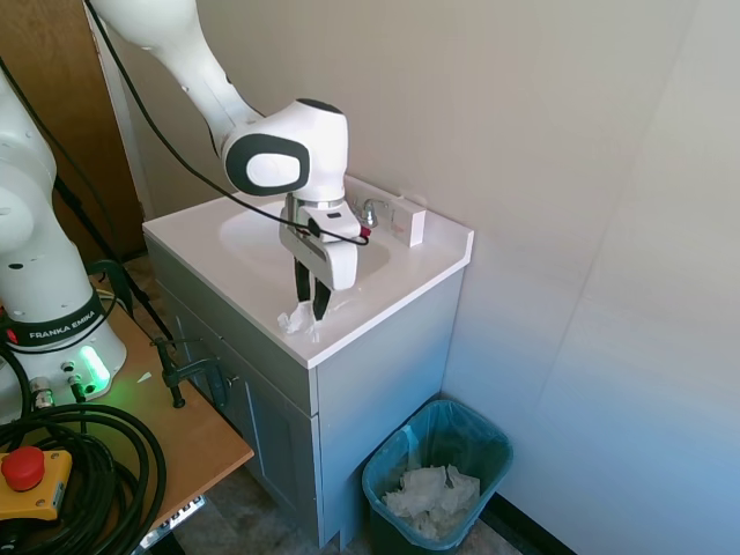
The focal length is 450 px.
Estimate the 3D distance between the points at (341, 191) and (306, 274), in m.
0.179
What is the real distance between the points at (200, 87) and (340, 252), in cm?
29.7
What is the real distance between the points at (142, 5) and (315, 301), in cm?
45.0
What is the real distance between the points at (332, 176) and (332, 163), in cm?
1.9
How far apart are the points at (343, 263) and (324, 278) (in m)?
0.048
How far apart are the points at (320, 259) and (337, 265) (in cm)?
4.4
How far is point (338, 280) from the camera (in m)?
0.660
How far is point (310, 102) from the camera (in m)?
0.605
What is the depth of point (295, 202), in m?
0.662
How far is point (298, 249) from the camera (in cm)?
74.2
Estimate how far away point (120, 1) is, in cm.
45.4
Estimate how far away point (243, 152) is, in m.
0.573
